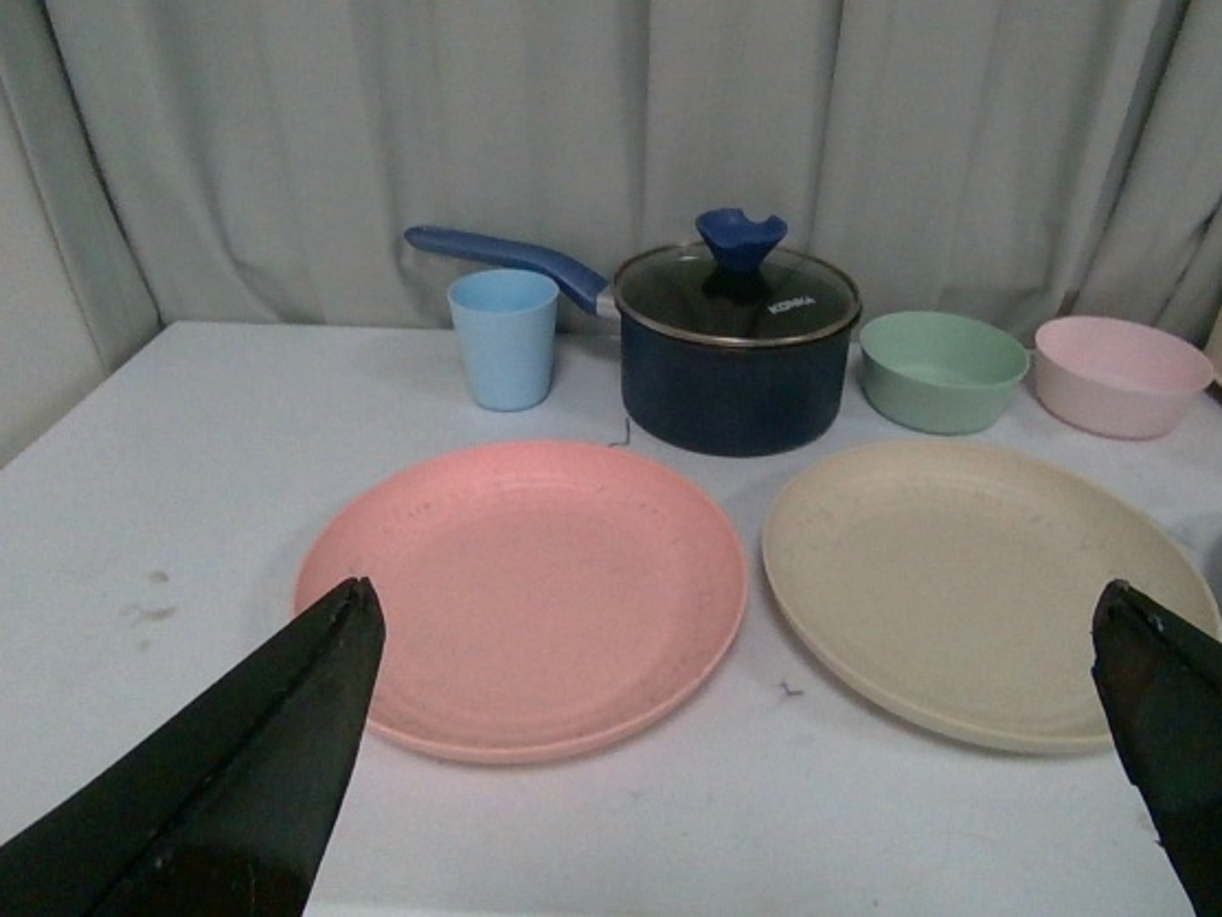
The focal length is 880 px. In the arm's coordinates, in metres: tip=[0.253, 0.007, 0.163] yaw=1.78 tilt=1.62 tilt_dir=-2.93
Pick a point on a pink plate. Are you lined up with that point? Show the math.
Pink plate: pixel (521, 597)
Where the gripper would land if lowered vertically: below the picture
Offset right in the picture ≈ -0.061 m
Offset up in the picture ≈ 0.280 m
Picture right, in the arm's axes = (cos(yaw), sin(yaw)) = (cos(1.78), sin(1.78)) = (-0.208, 0.978)
Picture up, in the arm's axes = (-sin(yaw), cos(yaw)) = (-0.978, -0.208)
Move = offset right × picture right + offset up × picture up = -0.061 × (-0.208, 0.978) + 0.280 × (-0.978, -0.208) = (-0.261, -0.118) m
Goal = tip + move = (0.253, 0.007) + (-0.261, -0.118) = (-0.008, -0.111) m
Distance to move = √((-0.261)² + (-0.118)²) = 0.286 m
Lined up (within 0.02 m)? 0.286 ≥ 0.02, so no
